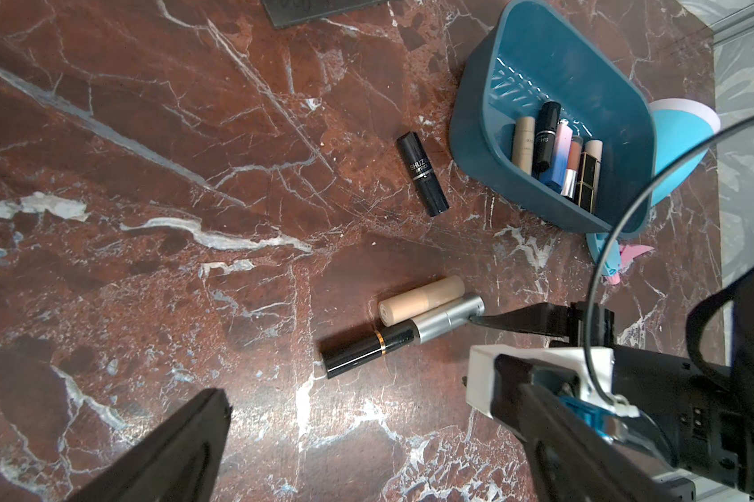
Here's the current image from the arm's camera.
Up or down in image to aim the fingers at the teal storage box at 535,62:
Up
the teal storage box at 535,62 offset from the jaw tips along pointing direction:
31 centimeters
